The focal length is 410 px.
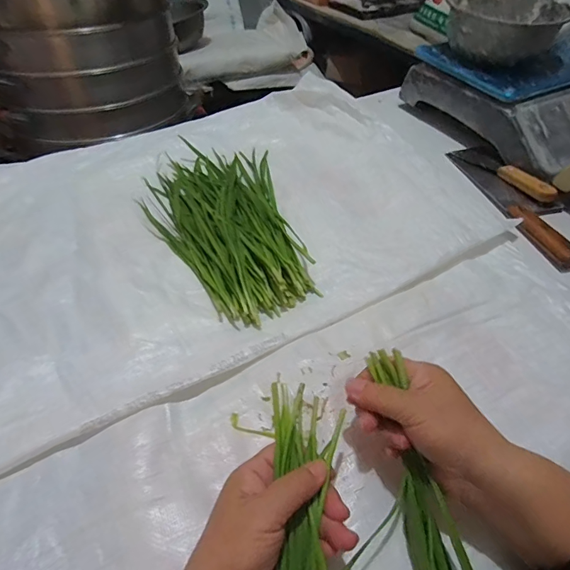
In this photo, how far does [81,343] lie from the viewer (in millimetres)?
424

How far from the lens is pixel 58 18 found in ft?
3.31

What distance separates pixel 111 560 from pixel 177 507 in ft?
0.17

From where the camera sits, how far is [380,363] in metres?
0.33

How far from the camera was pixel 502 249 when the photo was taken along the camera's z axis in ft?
1.73

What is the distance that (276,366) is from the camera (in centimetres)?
41.1

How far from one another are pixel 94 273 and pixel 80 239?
7.7 cm

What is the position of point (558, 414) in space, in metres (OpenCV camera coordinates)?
(0.248, 0.116, 0.369)

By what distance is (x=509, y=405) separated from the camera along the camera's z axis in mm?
385

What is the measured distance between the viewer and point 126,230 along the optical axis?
1.759 ft

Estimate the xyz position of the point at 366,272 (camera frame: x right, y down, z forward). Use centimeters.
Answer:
(9.8, -1.6, 49.1)

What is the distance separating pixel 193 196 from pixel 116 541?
1.383 feet

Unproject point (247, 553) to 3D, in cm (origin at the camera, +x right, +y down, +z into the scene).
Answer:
(-2.2, 16.0, 25.4)

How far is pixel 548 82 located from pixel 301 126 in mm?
420

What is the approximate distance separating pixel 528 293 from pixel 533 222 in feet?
0.43

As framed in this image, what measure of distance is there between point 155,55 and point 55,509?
120.4cm

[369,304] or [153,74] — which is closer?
[369,304]

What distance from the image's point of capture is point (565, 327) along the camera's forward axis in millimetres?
439

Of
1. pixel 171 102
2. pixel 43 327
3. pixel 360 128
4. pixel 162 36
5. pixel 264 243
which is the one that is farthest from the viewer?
pixel 171 102

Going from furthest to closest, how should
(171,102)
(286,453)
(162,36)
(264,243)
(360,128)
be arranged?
(171,102) → (162,36) → (360,128) → (264,243) → (286,453)

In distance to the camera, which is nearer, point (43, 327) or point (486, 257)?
point (43, 327)

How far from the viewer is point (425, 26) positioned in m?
1.68

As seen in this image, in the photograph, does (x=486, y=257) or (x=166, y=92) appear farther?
(x=166, y=92)
